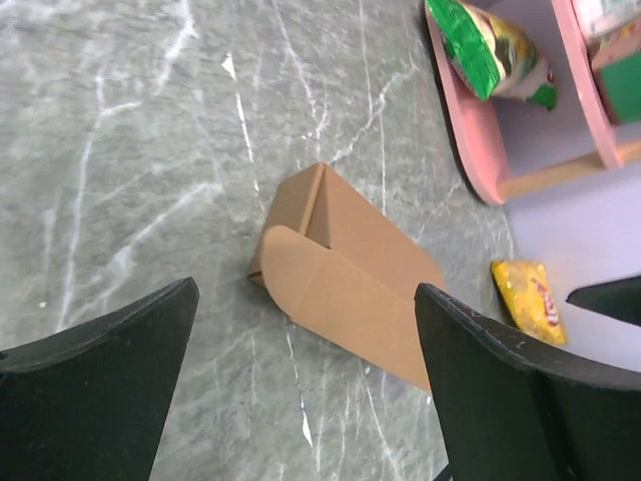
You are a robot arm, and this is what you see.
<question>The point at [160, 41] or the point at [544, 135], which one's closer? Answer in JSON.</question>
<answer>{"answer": "point at [160, 41]"}</answer>
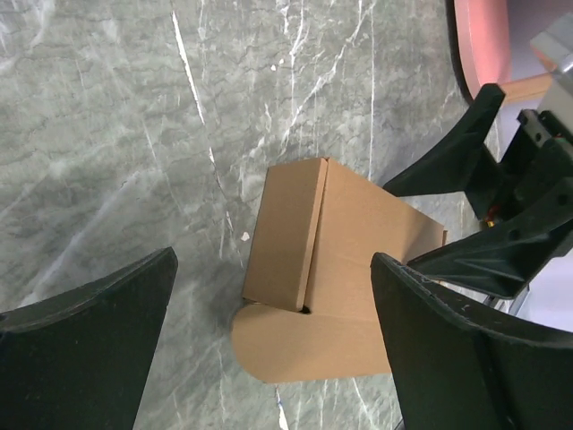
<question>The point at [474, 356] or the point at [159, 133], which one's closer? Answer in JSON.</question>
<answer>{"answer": "point at [474, 356]"}</answer>
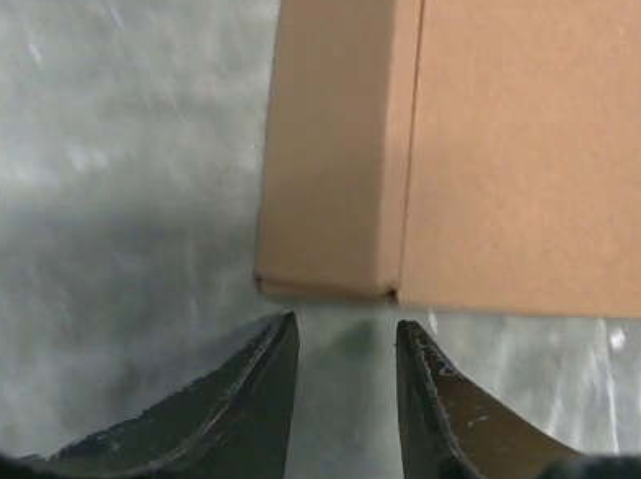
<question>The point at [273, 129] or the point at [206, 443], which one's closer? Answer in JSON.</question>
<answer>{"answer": "point at [206, 443]"}</answer>
